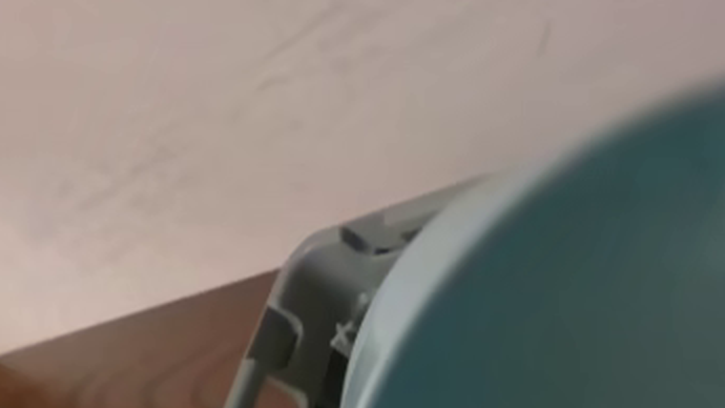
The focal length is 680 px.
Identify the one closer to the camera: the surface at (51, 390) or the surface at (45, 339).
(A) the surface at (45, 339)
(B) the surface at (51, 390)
(B) the surface at (51, 390)
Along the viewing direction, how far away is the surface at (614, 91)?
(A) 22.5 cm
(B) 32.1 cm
(B) 32.1 cm
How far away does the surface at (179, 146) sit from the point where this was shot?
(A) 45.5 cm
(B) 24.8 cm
(A) 45.5 cm
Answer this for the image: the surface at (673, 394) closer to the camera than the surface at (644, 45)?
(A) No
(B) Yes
(B) Yes
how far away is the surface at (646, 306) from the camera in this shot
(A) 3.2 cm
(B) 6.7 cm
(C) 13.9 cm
(C) 13.9 cm
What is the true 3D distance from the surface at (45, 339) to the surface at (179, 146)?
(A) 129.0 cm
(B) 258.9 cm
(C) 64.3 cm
(C) 64.3 cm
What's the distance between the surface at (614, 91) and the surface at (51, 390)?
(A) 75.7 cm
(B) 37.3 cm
(A) 75.7 cm
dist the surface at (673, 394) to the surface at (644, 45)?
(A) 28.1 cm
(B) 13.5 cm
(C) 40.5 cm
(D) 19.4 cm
(D) 19.4 cm
